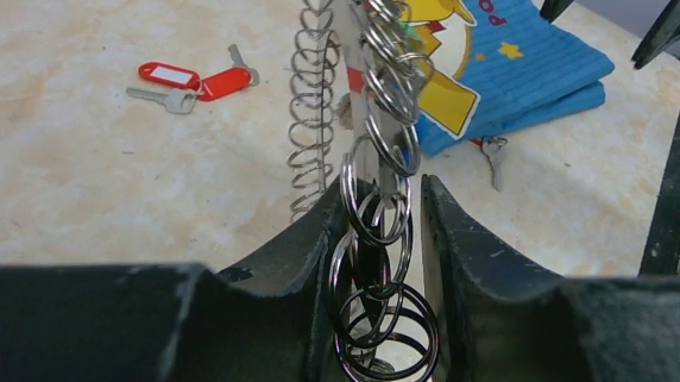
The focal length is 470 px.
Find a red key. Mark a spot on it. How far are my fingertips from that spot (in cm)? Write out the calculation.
Where the fingertips would meet: pixel (389, 186), depth ≈ 14.9 cm
Red key: pixel (233, 79), depth ≈ 38.8 cm
Ahead = object depth - fingertip depth = 38.8 - 14.9 = 23.9 cm
Right of the fingertips ≈ -12.9 cm
Down from the fingertips ≈ -5.9 cm
Straight-line distance = √(ahead² + right² + down²) = √(23.9² + (-12.9)² + (-5.9)²) = 27.8 cm
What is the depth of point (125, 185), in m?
0.31
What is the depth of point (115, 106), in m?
0.35
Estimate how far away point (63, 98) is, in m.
0.34
